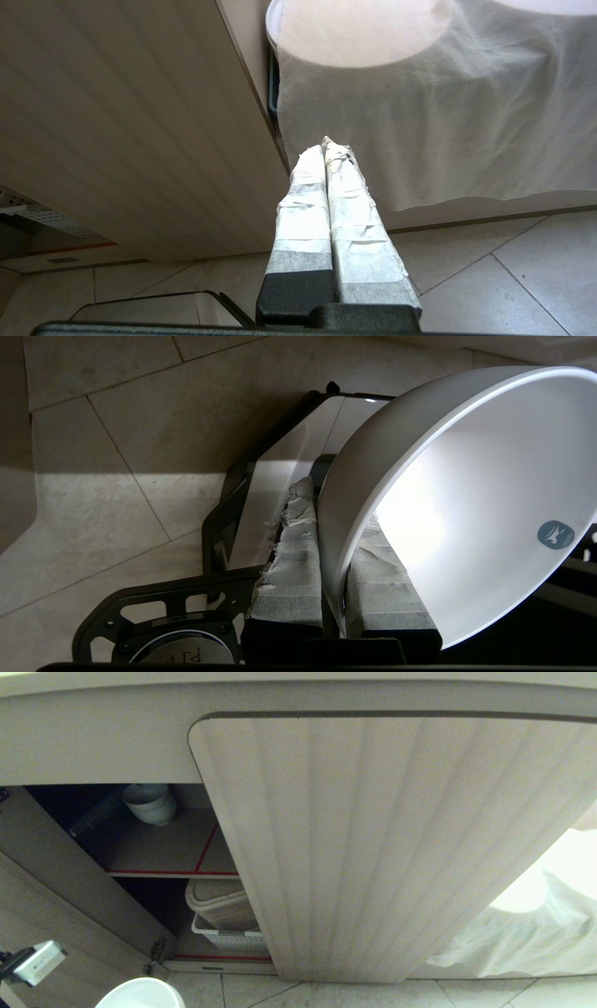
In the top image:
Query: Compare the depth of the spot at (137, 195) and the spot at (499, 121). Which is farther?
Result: The spot at (137, 195)
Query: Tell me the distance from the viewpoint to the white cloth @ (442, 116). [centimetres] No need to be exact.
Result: 37cm
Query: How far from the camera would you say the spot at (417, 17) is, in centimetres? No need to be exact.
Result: 37cm
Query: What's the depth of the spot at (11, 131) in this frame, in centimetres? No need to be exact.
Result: 34cm
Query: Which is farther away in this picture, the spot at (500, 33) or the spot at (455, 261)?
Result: The spot at (455, 261)
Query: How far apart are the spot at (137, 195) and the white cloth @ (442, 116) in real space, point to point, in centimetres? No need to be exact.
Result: 46cm
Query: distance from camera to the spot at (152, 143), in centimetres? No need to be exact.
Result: 37cm
